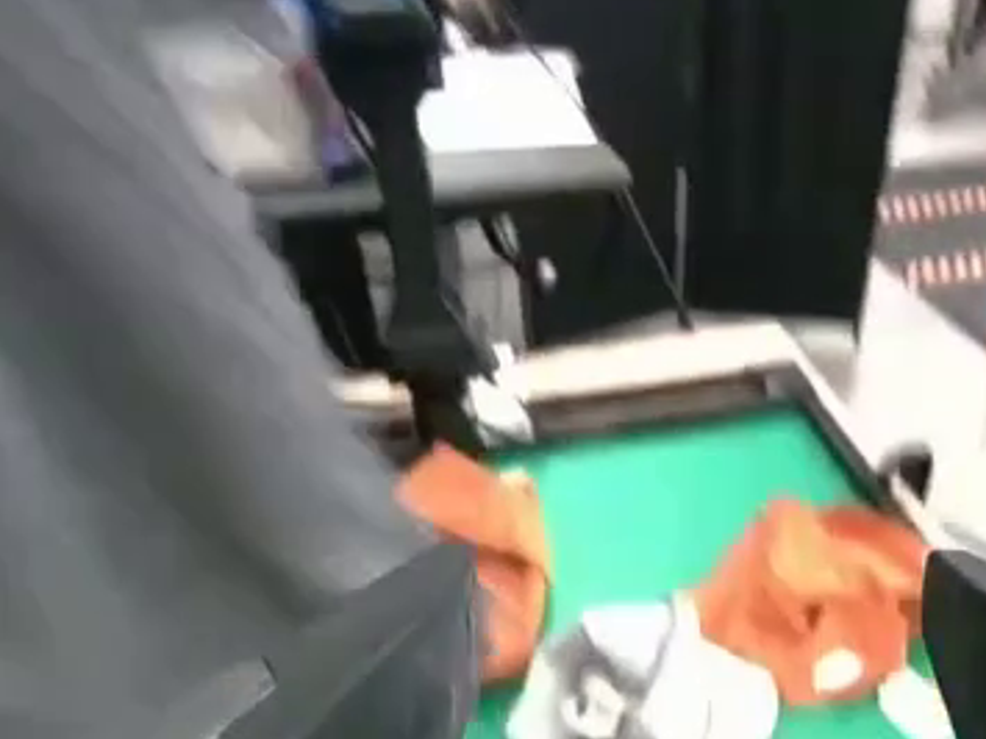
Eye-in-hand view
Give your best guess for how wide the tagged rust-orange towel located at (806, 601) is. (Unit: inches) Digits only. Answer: 5.7
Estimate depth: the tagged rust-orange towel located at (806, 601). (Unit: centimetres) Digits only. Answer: 64.7
